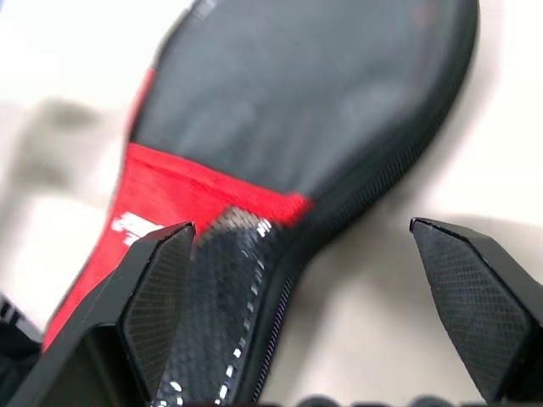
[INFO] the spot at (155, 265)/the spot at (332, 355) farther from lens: The spot at (332, 355)
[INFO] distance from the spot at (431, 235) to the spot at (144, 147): 15 cm
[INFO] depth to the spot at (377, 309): 12 cm
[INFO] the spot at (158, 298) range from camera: 7 cm
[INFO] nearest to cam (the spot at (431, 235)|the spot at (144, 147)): The spot at (431, 235)
